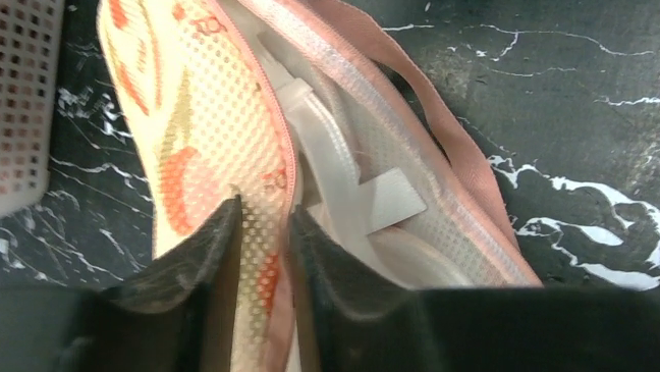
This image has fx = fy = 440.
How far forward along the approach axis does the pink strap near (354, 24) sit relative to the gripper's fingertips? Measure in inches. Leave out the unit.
5.0
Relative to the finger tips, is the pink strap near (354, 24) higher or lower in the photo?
higher
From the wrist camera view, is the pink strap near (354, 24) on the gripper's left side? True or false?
false
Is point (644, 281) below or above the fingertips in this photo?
below
